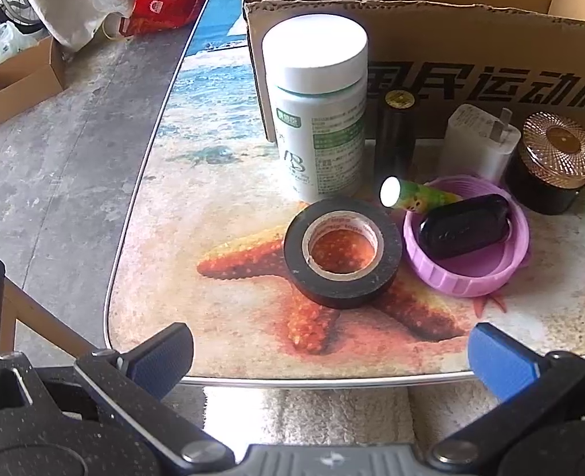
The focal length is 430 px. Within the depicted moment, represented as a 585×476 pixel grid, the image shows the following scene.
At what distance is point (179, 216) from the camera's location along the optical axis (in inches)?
12.10

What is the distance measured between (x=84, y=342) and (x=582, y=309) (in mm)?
598

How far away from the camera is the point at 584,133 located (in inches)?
9.56

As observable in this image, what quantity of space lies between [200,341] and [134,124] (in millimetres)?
934

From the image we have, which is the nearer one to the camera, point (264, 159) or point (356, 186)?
point (356, 186)

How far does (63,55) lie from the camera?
1.242m

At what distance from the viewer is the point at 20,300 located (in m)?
0.415

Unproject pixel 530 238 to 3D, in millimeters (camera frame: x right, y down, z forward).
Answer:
(164, 2, 264)

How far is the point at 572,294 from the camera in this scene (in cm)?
24.0

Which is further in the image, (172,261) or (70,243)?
(70,243)

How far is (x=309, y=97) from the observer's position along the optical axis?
20.9 cm

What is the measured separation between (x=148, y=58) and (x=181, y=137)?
102.4cm

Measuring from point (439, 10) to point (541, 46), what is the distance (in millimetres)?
73

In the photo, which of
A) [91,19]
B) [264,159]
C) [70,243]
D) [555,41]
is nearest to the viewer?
[555,41]

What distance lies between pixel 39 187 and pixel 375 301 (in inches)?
40.74

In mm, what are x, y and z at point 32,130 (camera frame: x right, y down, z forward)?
(-796, -312, 1100)

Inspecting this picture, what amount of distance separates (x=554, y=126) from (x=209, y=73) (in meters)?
0.307

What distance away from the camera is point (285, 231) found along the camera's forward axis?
29.0 centimetres

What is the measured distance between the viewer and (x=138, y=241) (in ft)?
0.986

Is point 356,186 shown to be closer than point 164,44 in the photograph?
Yes

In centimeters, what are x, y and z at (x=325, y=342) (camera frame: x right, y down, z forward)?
(1.9, 6.1, 24.8)

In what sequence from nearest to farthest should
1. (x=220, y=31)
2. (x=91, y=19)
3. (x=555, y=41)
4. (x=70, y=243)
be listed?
(x=555, y=41) → (x=220, y=31) → (x=70, y=243) → (x=91, y=19)

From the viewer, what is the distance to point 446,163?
0.889 ft
